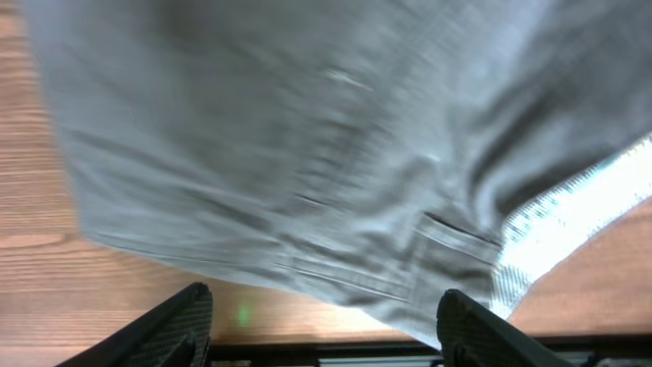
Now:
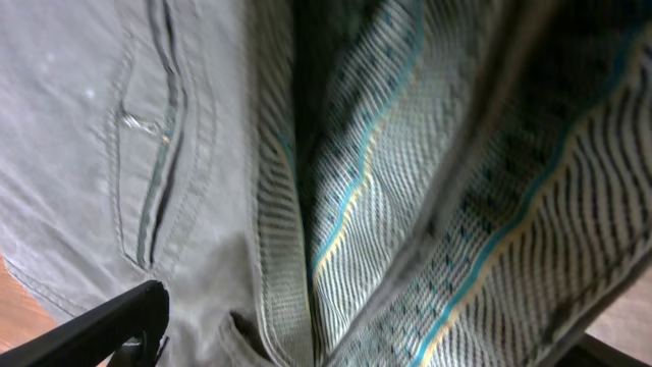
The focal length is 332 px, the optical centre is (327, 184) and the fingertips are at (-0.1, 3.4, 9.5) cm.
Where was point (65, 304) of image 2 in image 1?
[216, 255]
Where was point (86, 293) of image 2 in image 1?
[240, 239]
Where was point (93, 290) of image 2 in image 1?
[252, 234]
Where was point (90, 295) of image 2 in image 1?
[246, 239]
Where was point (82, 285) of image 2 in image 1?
[235, 234]
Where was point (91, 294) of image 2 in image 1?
[248, 238]
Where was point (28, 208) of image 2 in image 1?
[165, 177]
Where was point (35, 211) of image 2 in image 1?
[177, 179]
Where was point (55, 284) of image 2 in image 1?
[198, 242]
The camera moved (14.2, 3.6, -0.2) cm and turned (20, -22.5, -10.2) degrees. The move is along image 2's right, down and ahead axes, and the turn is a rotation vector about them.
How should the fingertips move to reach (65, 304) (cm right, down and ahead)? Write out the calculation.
Same point in image 1: (216, 255)
Lens distortion: small
Corrected for the turn = (216, 255) rotated by (-20, 22.5, 10.2) degrees = (323, 372)
Parallax in x = 323 - 65 = 258 px
Pixels from centre = 323 - 327 = -4 px
Depth = (focal length * move right - pixels from centre * move ahead) / parallax = (332 * 14.2 - (-4) * (-0.2)) / 258 = (4714.4 - 0.8) / 258 = 4713.6 / 258 = 18.3 cm
Right of the camera ~ -14.6 cm
Down from the camera ~ 6.7 cm
Offset = (right, down, depth) - fingertips = (-14.6, 6.7, 18.3) - (-0.1, 3.4, 9.5) = (-14.5, 3.3, 8.8) cm
If I closed now, would that point be between the fingertips? no
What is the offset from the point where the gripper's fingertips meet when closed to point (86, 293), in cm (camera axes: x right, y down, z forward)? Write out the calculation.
Same point in image 1: (240, 239)
Lens distortion: small
Corrected for the turn = (240, 239) rotated by (-20, 22.5, 10.2) degrees = (350, 361)
Parallax in x = 350 - 86 = 264 px
Pixels from centre = 350 - 327 = 23 px
Depth = (focal length * move right - pixels from centre * move ahead) / parallax = (332 * 14.2 - 23 * (-0.2)) / 264 = (4714.4 - (-4.6)) / 264 = 4719 / 264 = 17.9 cm
Right of the camera ~ -13.2 cm
Down from the camera ~ 5.9 cm
Offset = (right, down, depth) - fingertips = (-13.2, 5.9, 17.9) - (-0.1, 3.4, 9.5) = (-13.1, 2.5, 8.4) cm
If I closed now, would that point be between the fingertips? no
